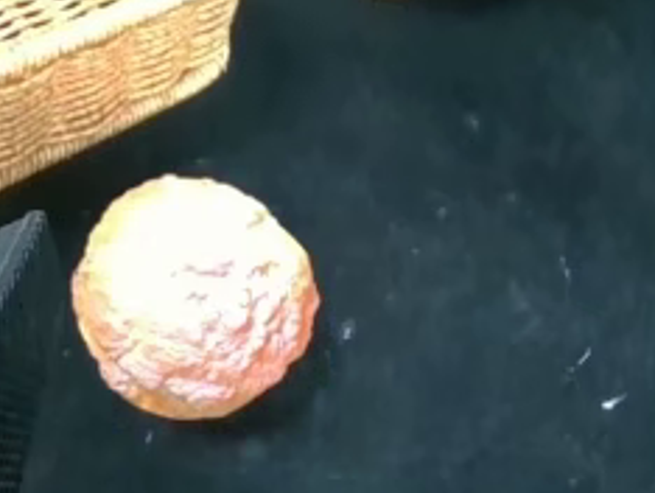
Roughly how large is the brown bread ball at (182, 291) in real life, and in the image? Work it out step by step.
Actual size ≈ 7.1 cm
Edges: (105, 214), (273, 383)
Size in the image = √((273 - 105)² + (383 - 214)²) = 238 px
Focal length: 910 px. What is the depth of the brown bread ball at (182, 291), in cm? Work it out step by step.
Depth = focal length × actual size / size in the image = 910 × 7.1 / 238 = 27.1 cm
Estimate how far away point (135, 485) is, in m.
0.276
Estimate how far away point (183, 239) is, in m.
0.262
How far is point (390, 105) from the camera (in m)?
0.375
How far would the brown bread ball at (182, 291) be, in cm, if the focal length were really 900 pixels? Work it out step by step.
Depth = focal length × actual size / size in the image = 900 × 7.1 / 238 = 26.8 cm
